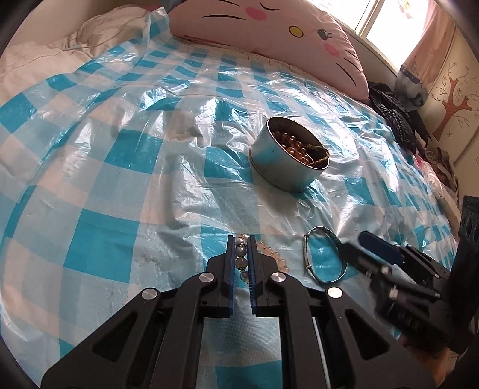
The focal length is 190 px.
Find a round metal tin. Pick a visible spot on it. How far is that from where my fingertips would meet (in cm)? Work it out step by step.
Where the fingertips would meet: at (237, 243), depth: about 13.1 cm
Round metal tin: at (281, 167), depth: about 20.3 cm
Ahead = object depth - fingertip depth = 20.3 - 13.1 = 7.2 cm
Right of the fingertips: about 5.0 cm
Down from the fingertips: about -6.7 cm
Total distance = sqrt(ahead^2 + right^2 + down^2) = sqrt(7.2^2 + 5.0^2 + (-6.7)^2) = 11.0 cm
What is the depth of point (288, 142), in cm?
24.9
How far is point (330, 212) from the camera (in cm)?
21.8
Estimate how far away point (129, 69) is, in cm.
29.2
